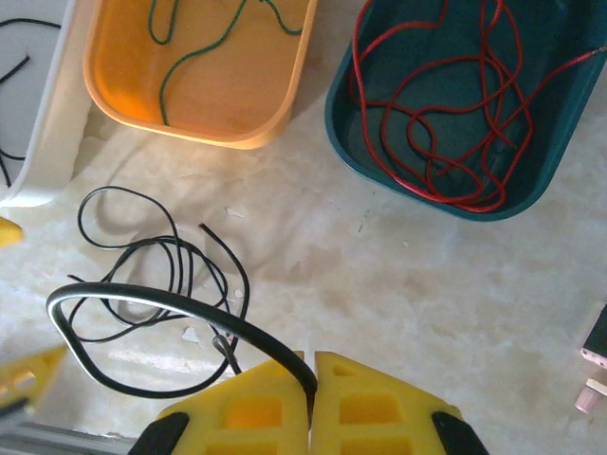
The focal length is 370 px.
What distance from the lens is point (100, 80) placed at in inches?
11.08

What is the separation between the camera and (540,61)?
1.018ft

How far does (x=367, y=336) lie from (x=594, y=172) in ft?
0.772

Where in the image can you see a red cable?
(446, 122)

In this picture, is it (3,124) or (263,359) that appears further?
(3,124)

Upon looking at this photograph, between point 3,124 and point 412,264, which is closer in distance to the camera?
point 412,264

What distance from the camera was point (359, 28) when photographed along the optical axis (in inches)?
10.23

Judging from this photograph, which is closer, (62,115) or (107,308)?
(62,115)

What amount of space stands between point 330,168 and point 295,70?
0.297 ft

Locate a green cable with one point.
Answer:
(205, 49)

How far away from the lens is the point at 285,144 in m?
0.329

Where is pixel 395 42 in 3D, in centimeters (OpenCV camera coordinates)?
(8.0, -16.4, 32.1)

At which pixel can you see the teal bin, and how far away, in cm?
(374, 157), 26.3 cm

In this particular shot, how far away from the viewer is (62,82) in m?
0.276

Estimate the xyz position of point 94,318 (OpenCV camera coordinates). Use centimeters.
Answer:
(-18.9, 7.8, 33.4)

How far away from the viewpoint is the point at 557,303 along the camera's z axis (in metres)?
0.308

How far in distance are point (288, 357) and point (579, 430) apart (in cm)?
35.0

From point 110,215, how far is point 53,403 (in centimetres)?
17.8

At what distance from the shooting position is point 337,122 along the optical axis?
11.18 inches

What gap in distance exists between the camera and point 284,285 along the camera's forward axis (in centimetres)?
32.4

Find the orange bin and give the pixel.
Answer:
[269,118]
